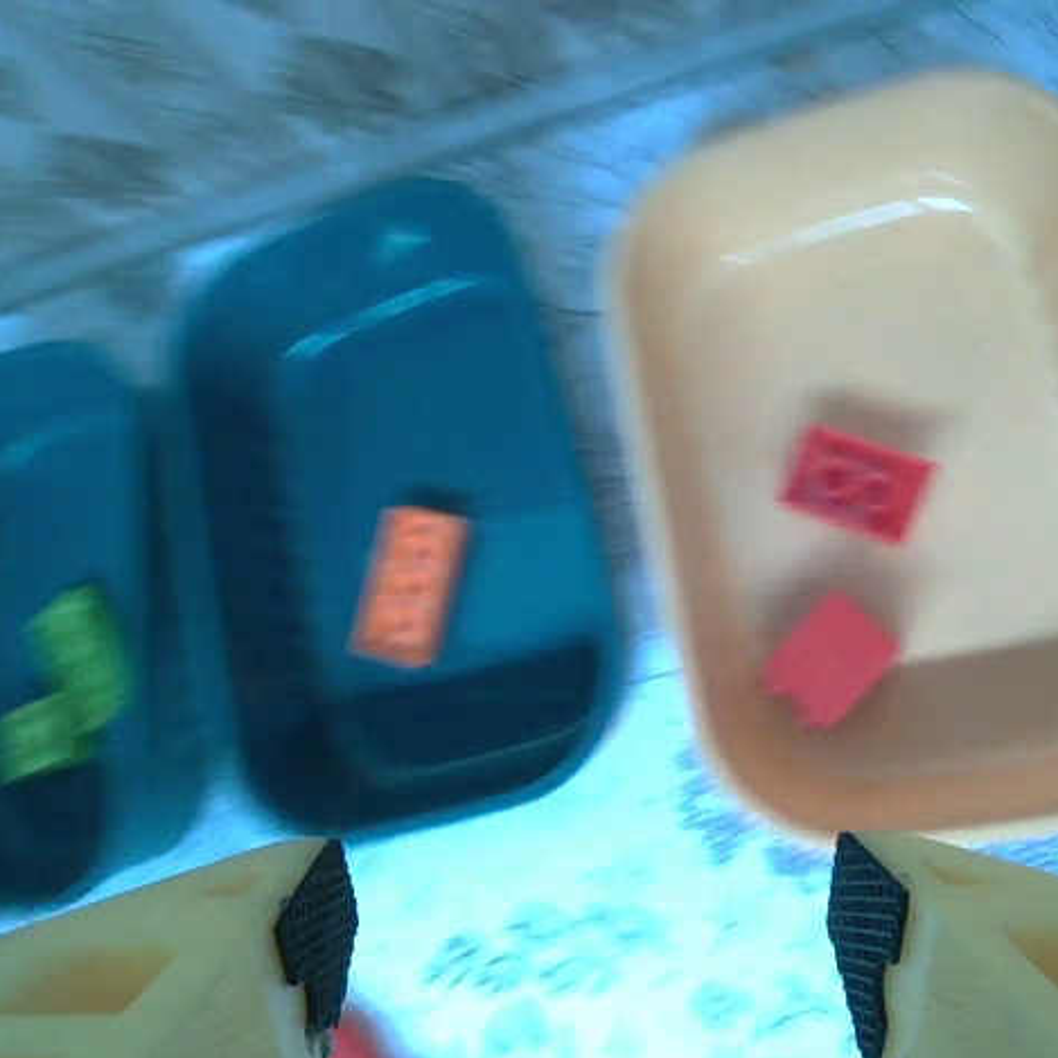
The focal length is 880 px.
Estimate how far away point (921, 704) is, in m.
0.321
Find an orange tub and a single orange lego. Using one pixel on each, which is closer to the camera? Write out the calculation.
Orange tub: pixel (982, 339), depth ~ 33.3 cm
Single orange lego: pixel (409, 585), depth ~ 37.6 cm
Compare the depths: 33.3 < 37.6
Answer: orange tub
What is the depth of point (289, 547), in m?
0.398
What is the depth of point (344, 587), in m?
0.399
